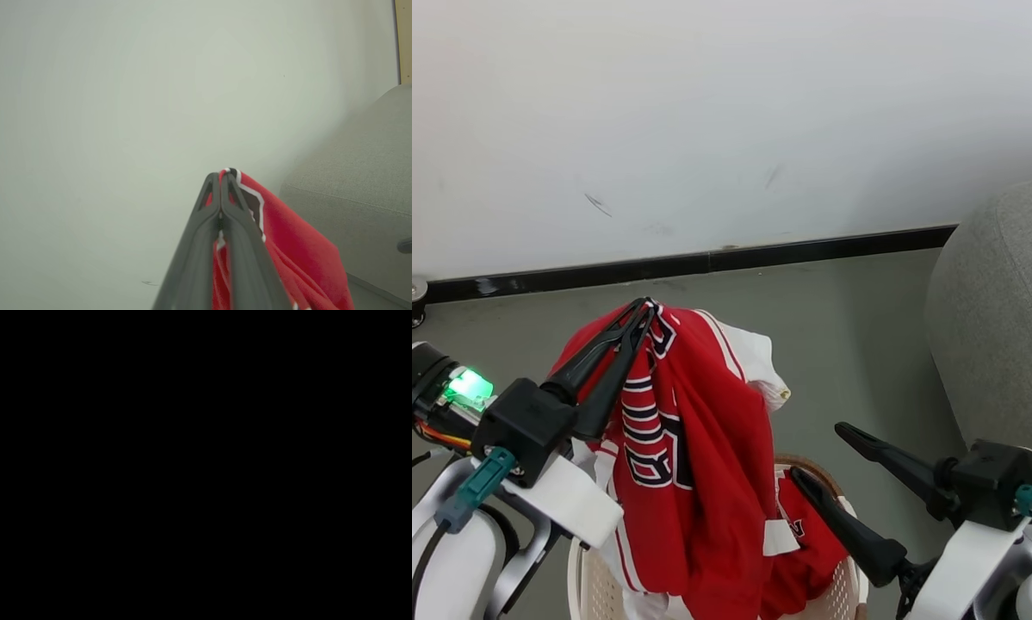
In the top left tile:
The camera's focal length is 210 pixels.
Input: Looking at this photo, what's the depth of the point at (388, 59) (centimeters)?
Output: 142.8 centimeters
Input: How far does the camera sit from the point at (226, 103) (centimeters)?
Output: 79.5 centimeters
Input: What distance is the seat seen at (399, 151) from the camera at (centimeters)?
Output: 49.7 centimeters
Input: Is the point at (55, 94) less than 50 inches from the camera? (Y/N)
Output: Y
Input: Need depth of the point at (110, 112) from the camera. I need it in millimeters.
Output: 625 millimeters
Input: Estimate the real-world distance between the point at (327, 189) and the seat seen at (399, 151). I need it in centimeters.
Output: 21.6 centimeters
